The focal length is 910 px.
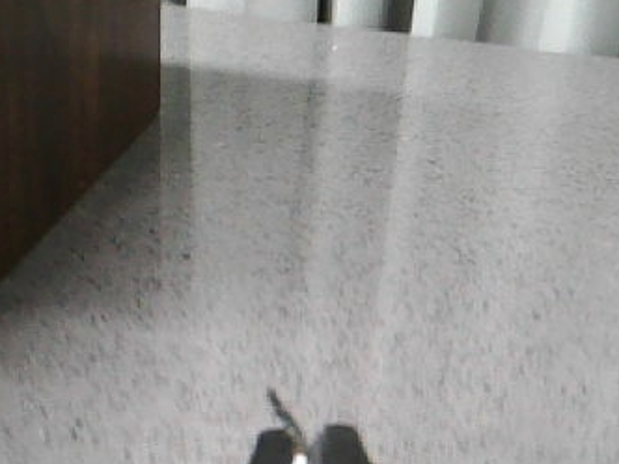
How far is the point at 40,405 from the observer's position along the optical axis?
0.29 meters

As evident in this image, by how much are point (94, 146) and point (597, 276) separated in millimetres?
239

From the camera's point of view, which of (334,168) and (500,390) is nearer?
(500,390)

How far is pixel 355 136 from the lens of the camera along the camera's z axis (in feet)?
1.75

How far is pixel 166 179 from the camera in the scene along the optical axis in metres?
0.46

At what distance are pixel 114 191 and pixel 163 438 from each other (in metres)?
0.18

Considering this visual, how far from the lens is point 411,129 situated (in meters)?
0.55

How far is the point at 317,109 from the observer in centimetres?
57.0

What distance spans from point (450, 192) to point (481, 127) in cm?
10.9

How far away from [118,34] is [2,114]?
124 millimetres

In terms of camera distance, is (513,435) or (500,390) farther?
(500,390)

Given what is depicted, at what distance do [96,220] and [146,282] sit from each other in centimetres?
5.9

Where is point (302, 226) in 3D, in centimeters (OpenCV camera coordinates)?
(-0.3, -0.3, 42.3)

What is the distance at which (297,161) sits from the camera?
1.620 ft

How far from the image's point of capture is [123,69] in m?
0.46

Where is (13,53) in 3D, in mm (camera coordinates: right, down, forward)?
(-108, -65, 336)

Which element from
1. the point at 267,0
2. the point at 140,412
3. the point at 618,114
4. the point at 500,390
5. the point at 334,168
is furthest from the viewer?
the point at 267,0

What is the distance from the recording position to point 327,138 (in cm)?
52.9

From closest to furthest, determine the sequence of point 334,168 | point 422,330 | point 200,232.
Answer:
1. point 422,330
2. point 200,232
3. point 334,168

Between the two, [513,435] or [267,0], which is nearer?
[513,435]

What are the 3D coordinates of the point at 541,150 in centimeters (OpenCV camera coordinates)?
(13.6, -4.8, 53.5)

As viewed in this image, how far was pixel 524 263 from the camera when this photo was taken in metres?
0.41

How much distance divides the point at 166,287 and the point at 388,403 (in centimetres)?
10.8
